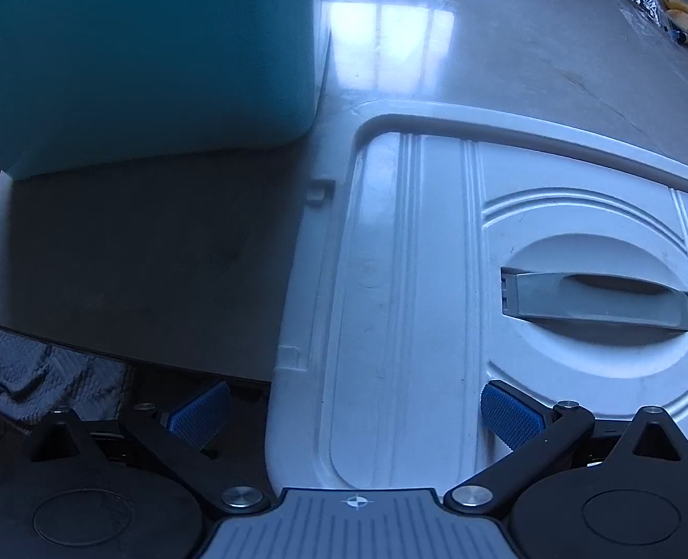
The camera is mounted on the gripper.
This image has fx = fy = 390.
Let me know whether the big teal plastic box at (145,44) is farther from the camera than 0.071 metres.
Yes.
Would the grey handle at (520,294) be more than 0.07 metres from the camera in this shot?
Yes.
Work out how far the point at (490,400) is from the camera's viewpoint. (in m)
0.120
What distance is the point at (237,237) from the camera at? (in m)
0.176
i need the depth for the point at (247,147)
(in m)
0.194
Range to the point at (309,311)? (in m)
0.156
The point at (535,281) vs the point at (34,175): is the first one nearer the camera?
Yes.
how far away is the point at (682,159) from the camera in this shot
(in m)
0.206
